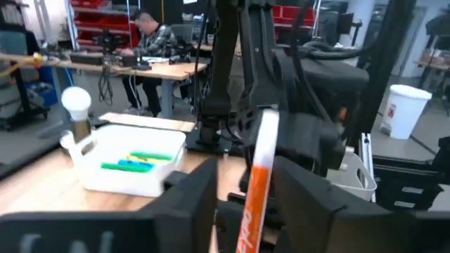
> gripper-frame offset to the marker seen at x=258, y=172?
0.6 centimeters to the right, then 0.6 centimeters down, then 0.6 centimeters forward
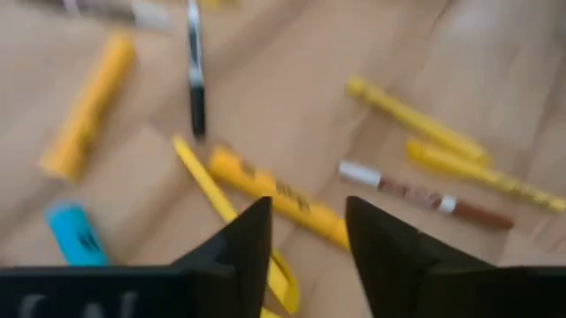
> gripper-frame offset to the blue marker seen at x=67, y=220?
13.5 centimeters to the left, then 3.2 centimeters down, then 4.4 centimeters forward
